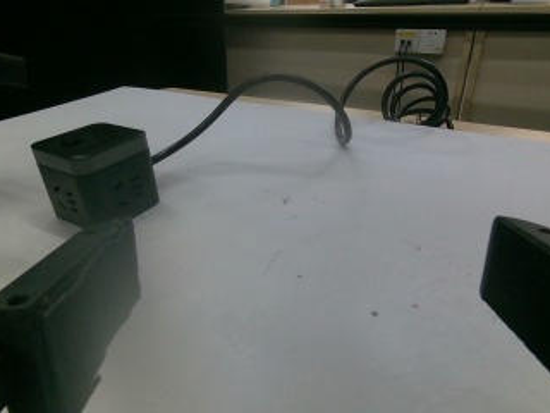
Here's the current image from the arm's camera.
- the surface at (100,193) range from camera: 24.5 cm
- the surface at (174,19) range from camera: 111.3 cm
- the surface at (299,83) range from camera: 31.1 cm
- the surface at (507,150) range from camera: 34.6 cm
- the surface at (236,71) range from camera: 176.2 cm
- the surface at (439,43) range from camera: 131.2 cm
